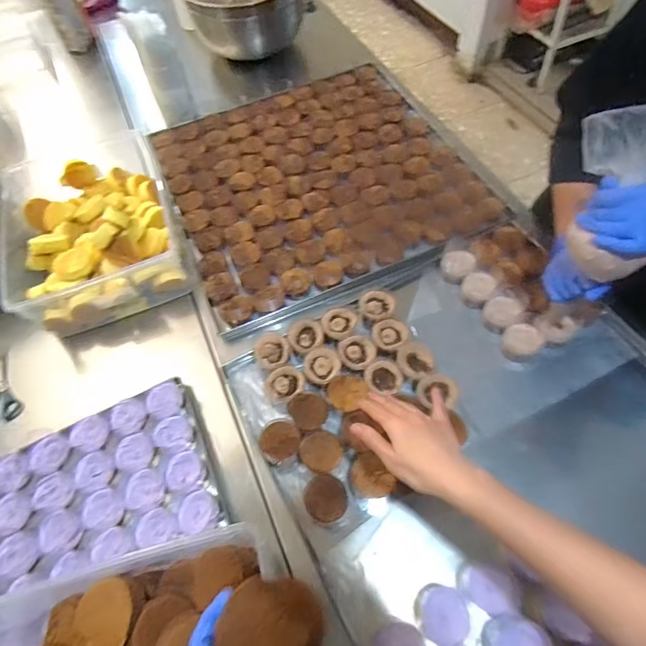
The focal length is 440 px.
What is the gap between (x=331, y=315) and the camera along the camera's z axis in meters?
0.708

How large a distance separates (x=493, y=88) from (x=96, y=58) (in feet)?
5.921

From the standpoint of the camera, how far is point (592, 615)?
33.5 cm

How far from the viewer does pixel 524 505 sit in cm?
37.5

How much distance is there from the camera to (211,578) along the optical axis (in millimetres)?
447

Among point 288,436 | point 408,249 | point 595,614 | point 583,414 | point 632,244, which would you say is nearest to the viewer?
point 595,614

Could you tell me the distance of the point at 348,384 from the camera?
637mm

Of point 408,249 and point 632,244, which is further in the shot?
point 408,249

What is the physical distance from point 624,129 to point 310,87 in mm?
777

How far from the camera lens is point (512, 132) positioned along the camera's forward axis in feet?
6.677

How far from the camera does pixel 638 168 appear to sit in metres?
0.485

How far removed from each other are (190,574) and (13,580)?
28.4 cm

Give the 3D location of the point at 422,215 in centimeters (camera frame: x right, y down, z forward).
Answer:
(19.5, -21.0, 84.9)

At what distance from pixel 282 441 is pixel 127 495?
0.750ft

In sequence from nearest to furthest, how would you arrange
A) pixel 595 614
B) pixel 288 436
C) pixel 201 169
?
pixel 595 614 → pixel 288 436 → pixel 201 169

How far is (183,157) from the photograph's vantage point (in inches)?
37.02

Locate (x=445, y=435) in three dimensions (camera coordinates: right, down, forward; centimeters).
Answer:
(12.7, 11.6, 45.0)

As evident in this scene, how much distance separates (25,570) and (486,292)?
2.533ft

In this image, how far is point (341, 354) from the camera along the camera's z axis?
67.3 cm

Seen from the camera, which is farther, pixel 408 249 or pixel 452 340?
pixel 408 249

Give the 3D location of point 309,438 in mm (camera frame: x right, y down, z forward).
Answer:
(-18, 161, 608)

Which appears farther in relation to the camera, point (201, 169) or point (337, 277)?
point (201, 169)

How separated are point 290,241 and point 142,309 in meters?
0.299
